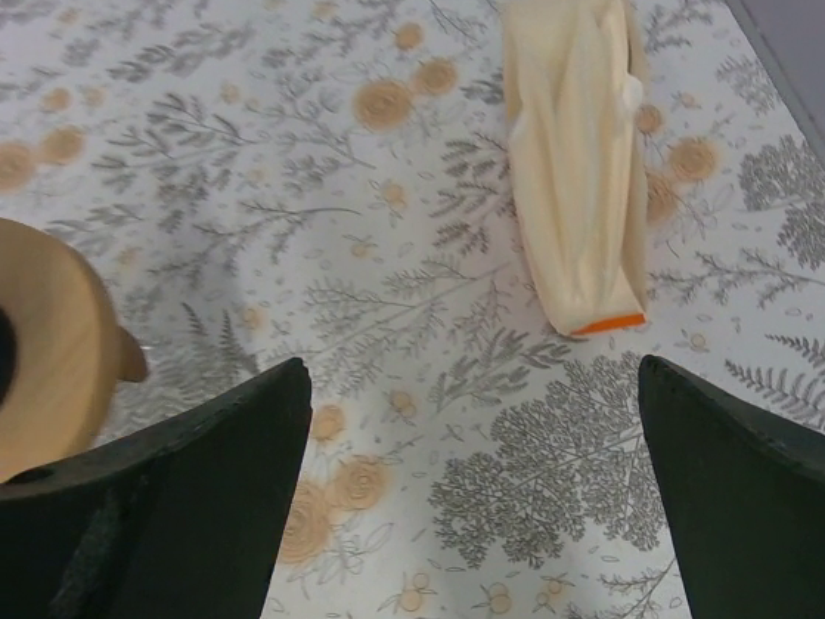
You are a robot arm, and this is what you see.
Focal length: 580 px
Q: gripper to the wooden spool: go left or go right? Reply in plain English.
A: To bring the tool in line with the wooden spool, nudge it left.
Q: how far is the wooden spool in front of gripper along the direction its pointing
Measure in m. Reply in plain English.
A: The forward distance from the fingertips along the gripper's axis to the wooden spool is 0.035 m.
